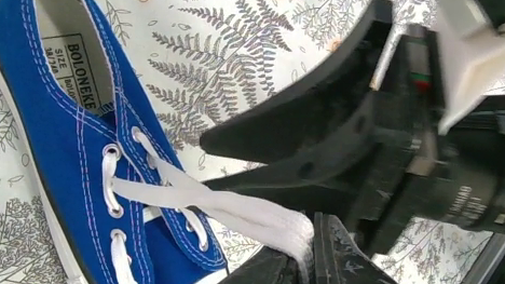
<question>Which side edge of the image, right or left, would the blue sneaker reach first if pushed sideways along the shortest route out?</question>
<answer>left</answer>
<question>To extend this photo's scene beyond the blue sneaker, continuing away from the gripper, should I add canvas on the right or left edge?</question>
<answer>left</answer>
